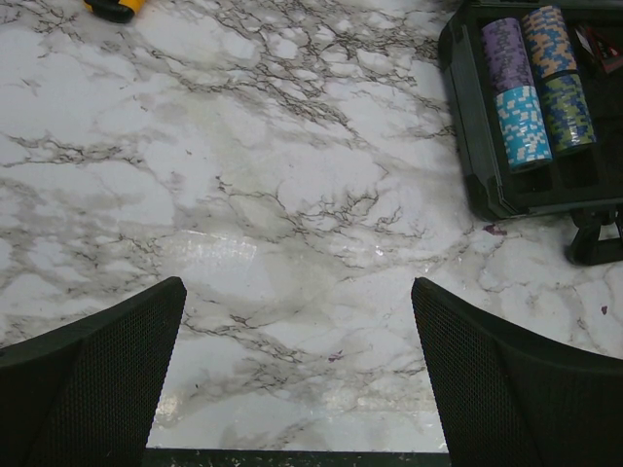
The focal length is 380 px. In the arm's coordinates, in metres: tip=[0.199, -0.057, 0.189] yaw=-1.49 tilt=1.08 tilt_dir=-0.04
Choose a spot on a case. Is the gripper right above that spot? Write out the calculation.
Case: at (477, 165)
Going straight down, the gripper lands at: (261, 301)
Offset right in the image ≈ 0.196 m
Offset up in the image ≈ 0.125 m
Image right, in the arm's axes = (cos(yaw), sin(yaw)) = (cos(-1.49), sin(-1.49)) = (0.081, -0.997)
Image up, in the arm's axes = (-sin(yaw), cos(yaw)) = (0.997, 0.081)
Move = offset right · image right + offset up · image up = 0.196 · (0.081, -0.997) + 0.125 · (0.997, 0.081) = (0.141, -0.185) m
Target = tip + move = (0.199, -0.057) + (0.141, -0.185) = (0.340, -0.242) m
Distance to move = √(0.141² + (-0.185)²) = 0.233 m
Lined up (within 0.02 m)? 0.233 ≥ 0.02, so no
